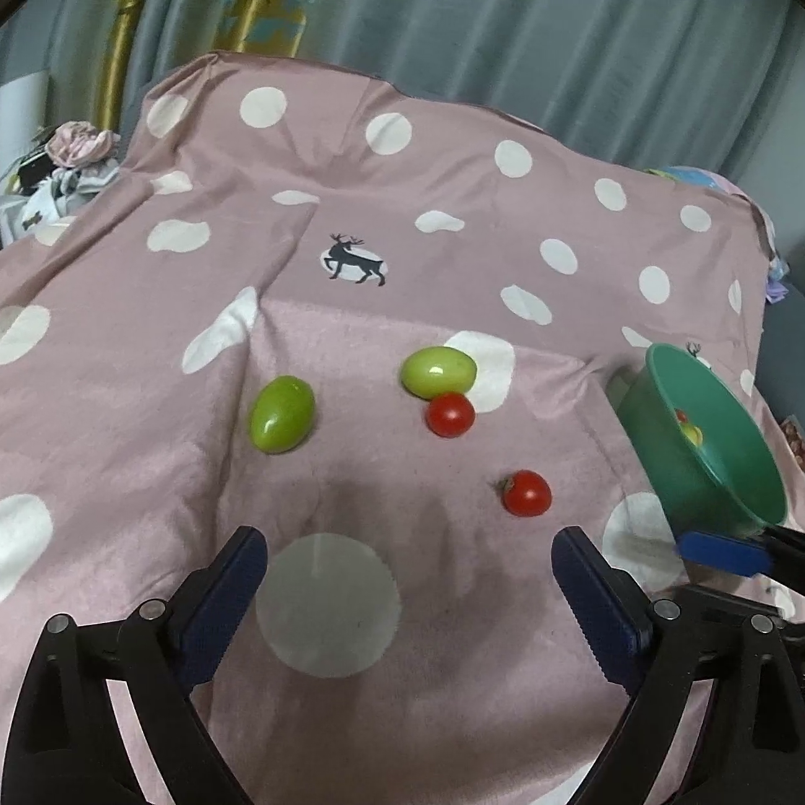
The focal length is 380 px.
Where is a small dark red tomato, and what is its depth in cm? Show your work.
Position in the image: (450, 415)
Edges: (433, 431), (466, 398)
Apparent size = √((466 − 433)² + (431 − 398)²) = 47 px
Real size ≈ 3.0 cm
Depth = focal length × real size ÷ apparent size = 380 × 3.0 ÷ 47 = 24.3 cm
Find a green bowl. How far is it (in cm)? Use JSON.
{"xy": [722, 485], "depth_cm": 18.6}
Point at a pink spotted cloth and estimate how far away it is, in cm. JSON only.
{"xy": [409, 655], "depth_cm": 15.3}
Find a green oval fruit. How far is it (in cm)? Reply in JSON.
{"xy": [282, 417], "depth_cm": 18.5}
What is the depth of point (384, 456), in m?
0.223
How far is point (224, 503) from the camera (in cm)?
16.2
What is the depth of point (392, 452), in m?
0.227
